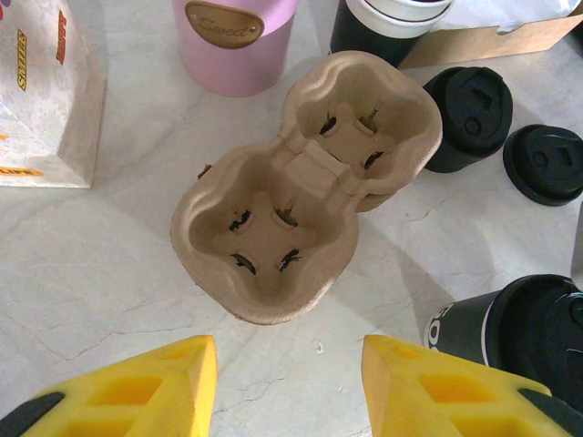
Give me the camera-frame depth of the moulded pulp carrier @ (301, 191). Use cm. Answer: 24cm
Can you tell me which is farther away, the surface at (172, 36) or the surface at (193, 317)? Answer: the surface at (172, 36)
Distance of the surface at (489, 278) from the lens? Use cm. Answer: 33cm
